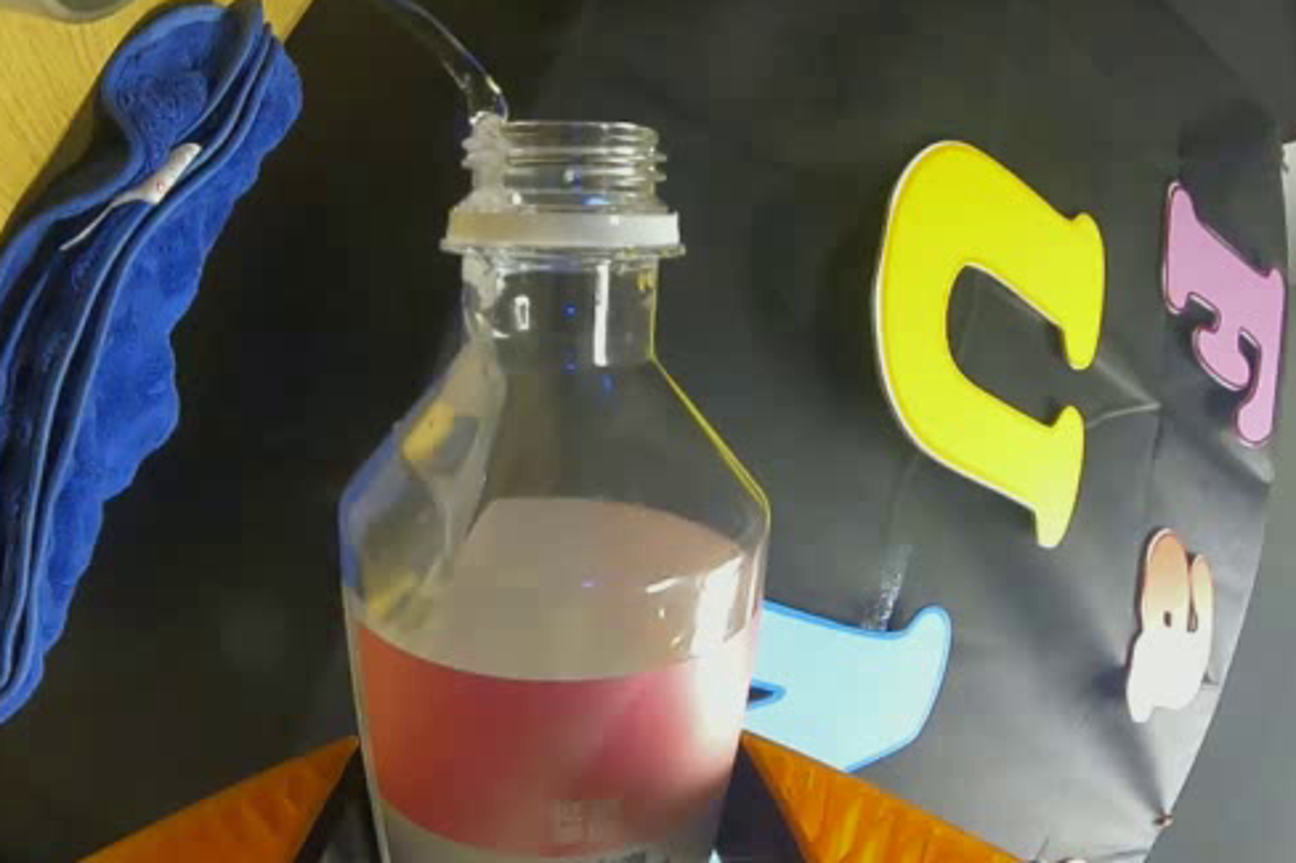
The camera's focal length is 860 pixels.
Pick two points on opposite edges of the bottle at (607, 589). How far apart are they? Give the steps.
Physical span: about 5.2 cm
Edge pixels: (343, 563), (758, 605)
Span in the image = sqrt((758 - 343)^2 + (605 - 563)^2) = 417 px
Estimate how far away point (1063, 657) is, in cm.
66.3
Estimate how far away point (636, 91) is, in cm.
55.1
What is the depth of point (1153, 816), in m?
0.743
